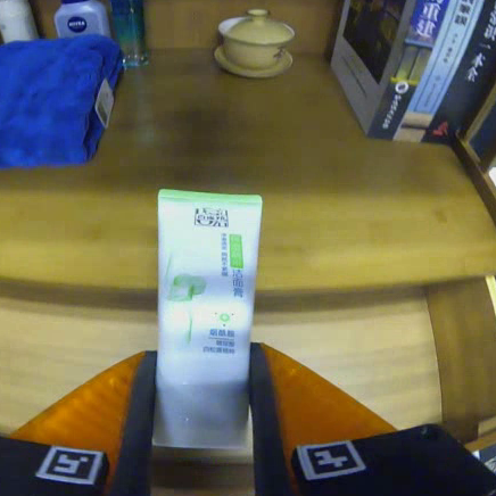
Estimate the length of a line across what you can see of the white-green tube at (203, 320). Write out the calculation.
Physical size ≈ 3.4 cm
Edges: (158, 318), (252, 323)
Size in pixels = sqrt((252 - 158)^2 + (323 - 318)^2) = 94 px
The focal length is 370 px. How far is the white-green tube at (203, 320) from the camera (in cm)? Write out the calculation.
Depth = focal length * physical size / size in pixels = 370 * 3.4 / 94 = 13.4 cm
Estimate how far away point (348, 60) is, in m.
0.396
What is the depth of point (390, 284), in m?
0.260
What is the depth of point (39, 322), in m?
0.363
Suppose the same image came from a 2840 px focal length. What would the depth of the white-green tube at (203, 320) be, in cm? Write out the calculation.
Depth = focal length * physical size / size in pixels = 2840 * 3.4 / 94 = 102.7 cm
